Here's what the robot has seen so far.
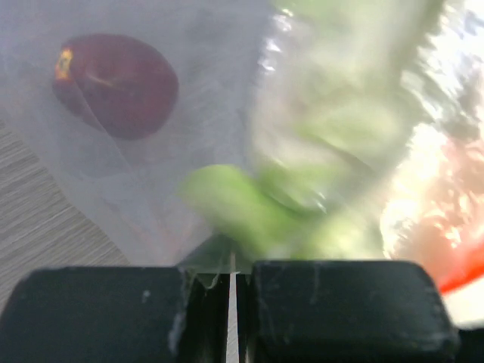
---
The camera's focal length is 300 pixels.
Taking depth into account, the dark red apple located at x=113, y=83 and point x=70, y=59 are 33 mm apart.
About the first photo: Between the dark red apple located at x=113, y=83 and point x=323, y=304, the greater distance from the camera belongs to the dark red apple located at x=113, y=83.
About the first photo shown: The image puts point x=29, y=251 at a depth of 261 mm.
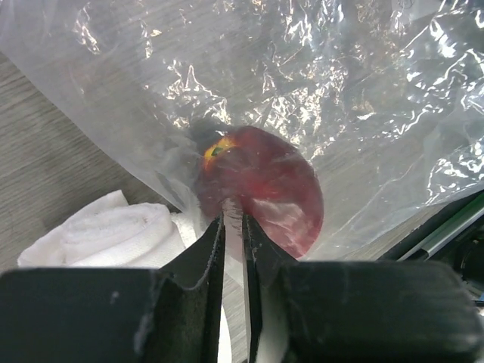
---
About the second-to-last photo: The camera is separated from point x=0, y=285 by 252 mm.
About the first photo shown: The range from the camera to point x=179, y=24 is 237 mm.
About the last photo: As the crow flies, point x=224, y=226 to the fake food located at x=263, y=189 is 36 mm.
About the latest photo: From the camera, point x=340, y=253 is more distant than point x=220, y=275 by 208 mm.
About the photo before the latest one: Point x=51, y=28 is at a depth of 208 mm.
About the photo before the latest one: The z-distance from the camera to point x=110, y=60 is 214 mm.
